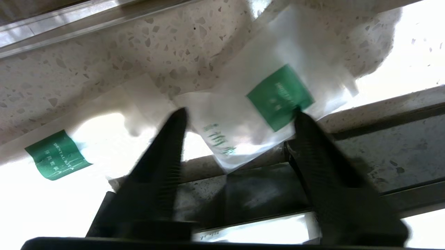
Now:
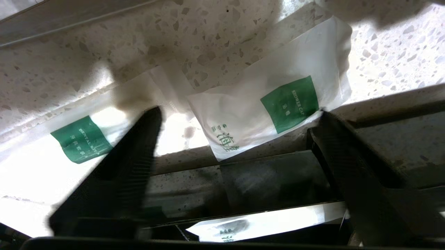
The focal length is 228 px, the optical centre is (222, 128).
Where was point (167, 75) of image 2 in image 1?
[141, 88]
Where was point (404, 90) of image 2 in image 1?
[371, 101]
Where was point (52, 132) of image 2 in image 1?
[26, 148]
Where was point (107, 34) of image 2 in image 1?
[84, 50]
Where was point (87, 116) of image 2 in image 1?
[62, 130]
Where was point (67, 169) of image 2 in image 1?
[43, 189]
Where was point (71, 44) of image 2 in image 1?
[49, 61]
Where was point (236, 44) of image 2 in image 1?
[206, 58]
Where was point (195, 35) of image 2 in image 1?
[166, 50]
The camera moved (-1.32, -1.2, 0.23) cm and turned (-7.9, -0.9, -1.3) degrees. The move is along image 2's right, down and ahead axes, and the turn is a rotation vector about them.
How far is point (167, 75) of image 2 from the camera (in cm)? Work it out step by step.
In image 1: (141, 88)
Lens distortion: small
Without the rotation = (141, 88) rotated by (7.9, 0.9, 1.3) degrees = (144, 53)
Shift in x = 144 - 167 = -23 px
Pixels from centre = 144 - 222 = -78 px
Depth = (focal length * move right - pixels from centre * move ahead) / shift = (228 * (-1.32) - (-78) * 0.23) / (-23) = (-300.96 - (-17.94)) / (-23) = -283.02 / (-23) = 12.3 cm
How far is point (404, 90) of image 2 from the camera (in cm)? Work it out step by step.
In image 1: (371, 101)
Lens distortion: small
Without the rotation = (371, 101) rotated by (7.9, 0.9, 1.3) degrees = (381, 72)
Shift in x = 381 - 404 = -23 px
Pixels from centre = 381 - 222 = 159 px
Depth = (focal length * move right - pixels from centre * move ahead) / shift = (228 * (-1.32) - 159 * 0.23) / (-23) = (-300.96 - 36.57) / (-23) = -337.53 / (-23) = 14.7 cm
